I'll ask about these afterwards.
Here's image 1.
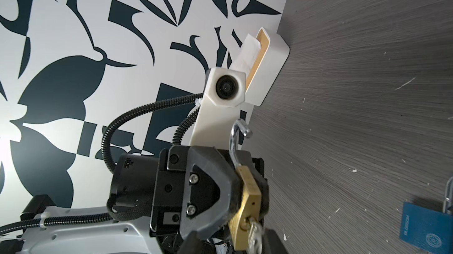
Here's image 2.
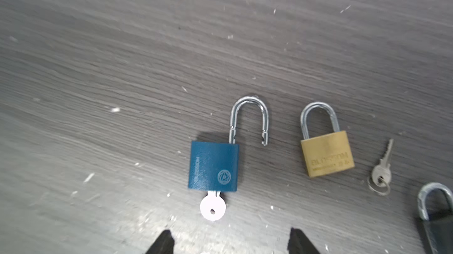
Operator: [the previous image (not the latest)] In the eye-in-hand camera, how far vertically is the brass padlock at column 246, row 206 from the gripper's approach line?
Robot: 3 mm up.
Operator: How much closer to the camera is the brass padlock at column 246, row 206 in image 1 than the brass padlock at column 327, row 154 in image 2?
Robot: 53 mm.
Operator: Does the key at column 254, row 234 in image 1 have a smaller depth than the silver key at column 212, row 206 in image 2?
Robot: Yes.
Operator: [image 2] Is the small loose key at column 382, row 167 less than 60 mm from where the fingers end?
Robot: No.
